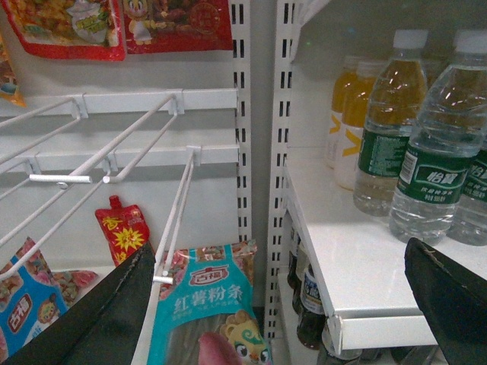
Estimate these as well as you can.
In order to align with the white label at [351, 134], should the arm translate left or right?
Right, as far as I can tell.
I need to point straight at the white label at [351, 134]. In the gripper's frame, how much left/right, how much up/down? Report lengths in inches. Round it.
Move 5in right and 3in down.
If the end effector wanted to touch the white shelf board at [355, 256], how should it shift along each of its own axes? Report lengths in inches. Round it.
Move 4in right, 7in down and 7in forward.
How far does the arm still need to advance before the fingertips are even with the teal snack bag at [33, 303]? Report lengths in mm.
190mm in the pointing direction.
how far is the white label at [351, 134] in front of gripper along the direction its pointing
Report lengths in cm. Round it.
34cm.
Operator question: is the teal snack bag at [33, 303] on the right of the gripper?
Nope
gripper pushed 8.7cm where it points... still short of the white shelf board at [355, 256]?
Yep
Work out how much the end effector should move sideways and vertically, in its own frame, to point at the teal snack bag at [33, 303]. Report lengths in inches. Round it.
Move the gripper 11in left and 10in down.
